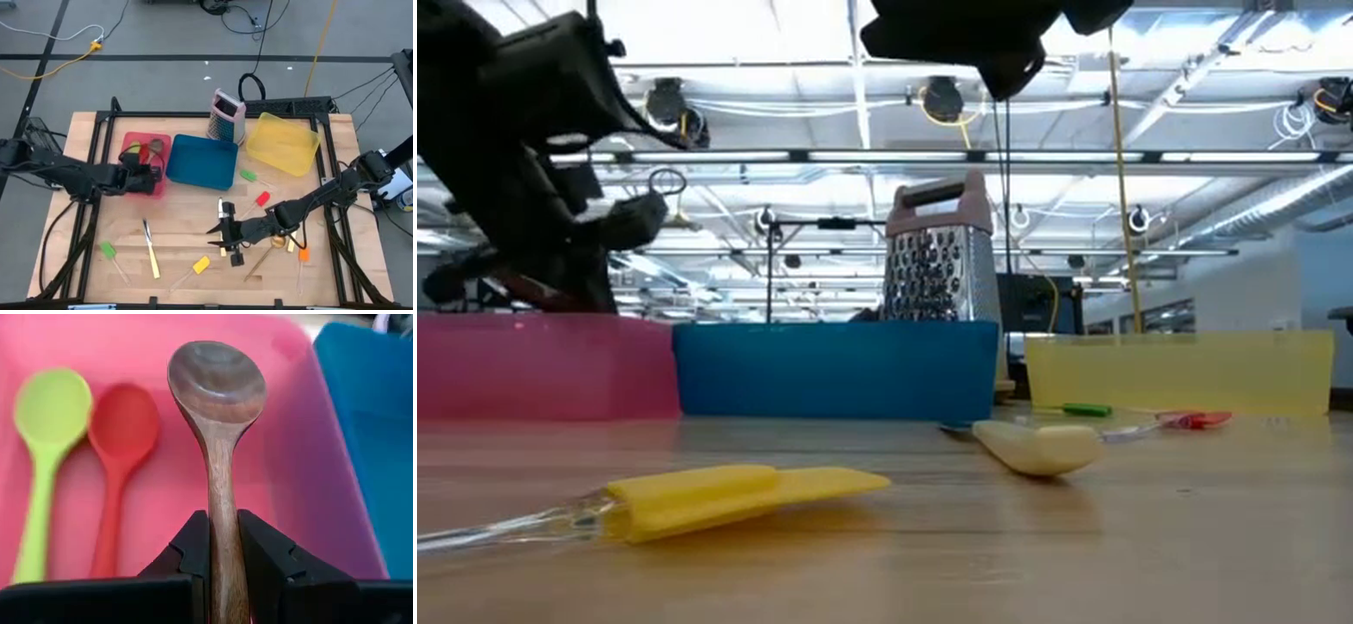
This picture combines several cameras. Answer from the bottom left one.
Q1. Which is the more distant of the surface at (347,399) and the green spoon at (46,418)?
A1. The surface at (347,399)

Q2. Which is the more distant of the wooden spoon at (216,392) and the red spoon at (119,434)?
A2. The red spoon

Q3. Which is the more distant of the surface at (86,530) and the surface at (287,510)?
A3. The surface at (287,510)

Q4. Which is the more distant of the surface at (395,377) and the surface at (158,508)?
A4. The surface at (395,377)

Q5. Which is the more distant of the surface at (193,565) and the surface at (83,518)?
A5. The surface at (83,518)

